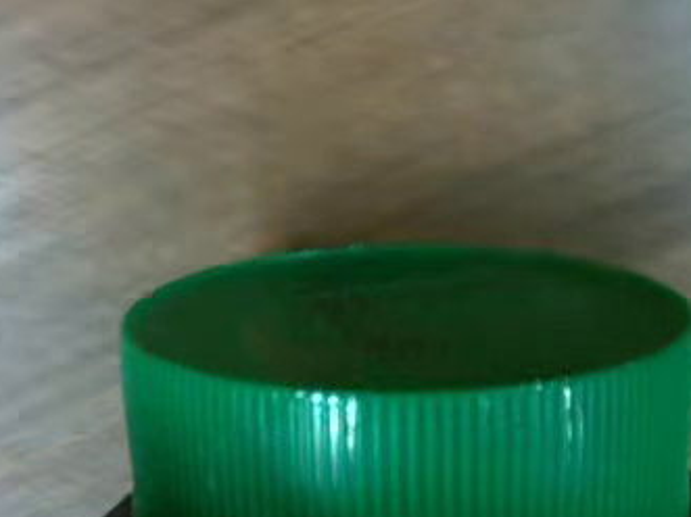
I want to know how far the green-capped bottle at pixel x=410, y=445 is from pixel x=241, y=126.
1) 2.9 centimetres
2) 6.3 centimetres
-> 2
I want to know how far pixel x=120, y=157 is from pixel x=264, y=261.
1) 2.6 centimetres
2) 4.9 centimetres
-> 1
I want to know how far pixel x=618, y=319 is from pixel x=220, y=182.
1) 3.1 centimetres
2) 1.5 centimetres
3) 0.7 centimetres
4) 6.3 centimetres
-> 4
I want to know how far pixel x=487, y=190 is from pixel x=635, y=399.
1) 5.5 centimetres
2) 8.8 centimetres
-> 1
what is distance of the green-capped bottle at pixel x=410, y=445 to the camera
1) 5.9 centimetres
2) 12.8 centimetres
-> 1
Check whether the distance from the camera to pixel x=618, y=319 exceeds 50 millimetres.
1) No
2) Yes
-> 2
